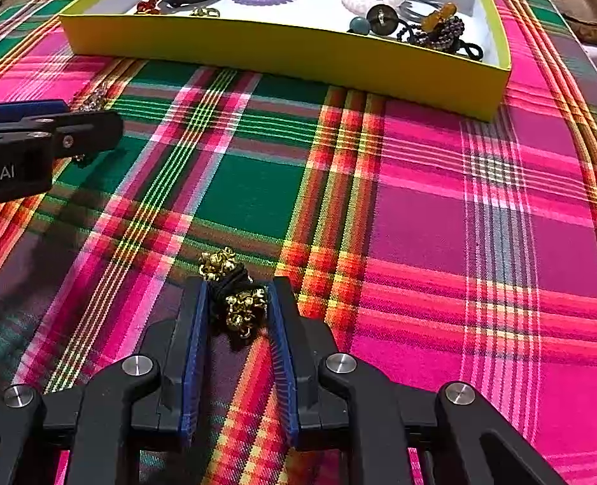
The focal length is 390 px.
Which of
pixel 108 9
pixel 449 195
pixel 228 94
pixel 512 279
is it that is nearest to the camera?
pixel 512 279

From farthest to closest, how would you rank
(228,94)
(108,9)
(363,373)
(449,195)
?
(108,9) > (228,94) > (449,195) > (363,373)

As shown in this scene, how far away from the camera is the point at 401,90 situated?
0.184 metres

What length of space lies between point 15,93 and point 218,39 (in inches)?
5.90

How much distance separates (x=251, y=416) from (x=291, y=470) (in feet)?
0.070

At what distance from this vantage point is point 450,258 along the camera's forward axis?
142mm

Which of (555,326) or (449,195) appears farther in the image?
(449,195)

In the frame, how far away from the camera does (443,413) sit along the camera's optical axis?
6.9 centimetres

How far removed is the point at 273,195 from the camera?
0.157m

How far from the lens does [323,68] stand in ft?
0.617

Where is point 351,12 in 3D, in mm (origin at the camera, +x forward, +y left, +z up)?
(240, -43, 158)

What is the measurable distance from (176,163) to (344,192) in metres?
0.075

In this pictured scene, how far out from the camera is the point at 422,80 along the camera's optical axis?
0.576ft

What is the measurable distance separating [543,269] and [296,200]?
108 millimetres

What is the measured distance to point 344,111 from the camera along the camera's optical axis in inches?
7.24

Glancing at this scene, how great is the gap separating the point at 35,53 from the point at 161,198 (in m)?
0.209

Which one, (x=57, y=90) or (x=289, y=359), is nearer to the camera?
(x=289, y=359)

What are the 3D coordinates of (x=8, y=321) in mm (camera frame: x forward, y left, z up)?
(121, 111, -35)

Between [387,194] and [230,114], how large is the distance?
0.281 ft

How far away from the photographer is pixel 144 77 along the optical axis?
0.202m

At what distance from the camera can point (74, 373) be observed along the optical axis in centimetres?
11.4

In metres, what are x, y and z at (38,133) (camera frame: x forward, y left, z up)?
(0.096, 0.078, 0.031)
